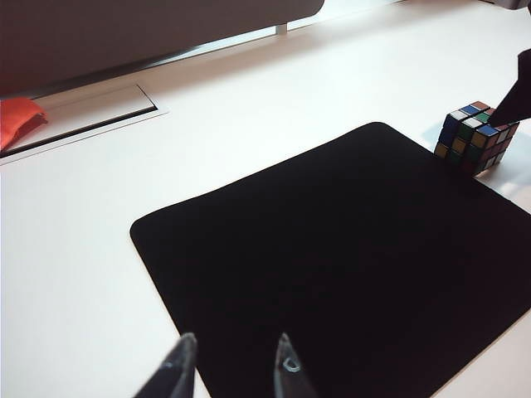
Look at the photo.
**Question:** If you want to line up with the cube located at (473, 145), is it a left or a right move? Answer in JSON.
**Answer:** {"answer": "right"}

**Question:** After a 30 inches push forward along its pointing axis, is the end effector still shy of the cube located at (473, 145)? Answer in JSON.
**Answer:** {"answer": false}

